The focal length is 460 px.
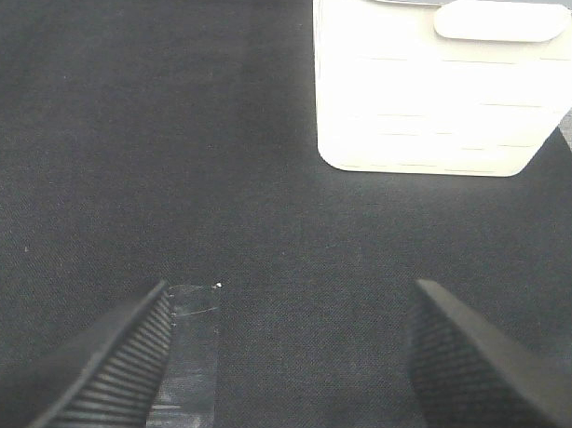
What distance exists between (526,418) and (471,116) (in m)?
0.346

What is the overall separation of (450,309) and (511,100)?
31.2 cm

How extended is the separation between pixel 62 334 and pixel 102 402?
0.300 metres

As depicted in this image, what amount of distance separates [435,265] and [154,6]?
0.476m

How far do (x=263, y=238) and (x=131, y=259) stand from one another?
0.108 metres

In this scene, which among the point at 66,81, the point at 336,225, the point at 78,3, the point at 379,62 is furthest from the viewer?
the point at 78,3

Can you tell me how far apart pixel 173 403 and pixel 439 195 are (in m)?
0.284

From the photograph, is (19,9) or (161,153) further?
(19,9)

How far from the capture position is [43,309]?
13.96 inches

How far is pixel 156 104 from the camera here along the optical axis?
49.0 cm

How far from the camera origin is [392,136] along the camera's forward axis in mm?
400

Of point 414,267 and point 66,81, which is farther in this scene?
point 66,81

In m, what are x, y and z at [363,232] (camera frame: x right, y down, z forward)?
(0.068, 0.016, 0.407)

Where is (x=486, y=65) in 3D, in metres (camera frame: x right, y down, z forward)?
(0.143, -0.106, 0.330)

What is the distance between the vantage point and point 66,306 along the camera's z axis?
356 mm

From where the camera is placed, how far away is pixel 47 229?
15.55 inches

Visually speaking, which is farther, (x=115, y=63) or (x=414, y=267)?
(x=115, y=63)

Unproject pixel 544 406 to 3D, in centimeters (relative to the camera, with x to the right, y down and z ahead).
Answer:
(3.6, 2.7, 6.7)

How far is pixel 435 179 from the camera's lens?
44.6 cm

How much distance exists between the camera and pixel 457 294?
0.374 meters

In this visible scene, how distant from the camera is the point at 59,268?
0.374 m

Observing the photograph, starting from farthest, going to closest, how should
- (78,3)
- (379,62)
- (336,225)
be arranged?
(78,3) → (336,225) → (379,62)

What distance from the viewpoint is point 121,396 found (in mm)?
89
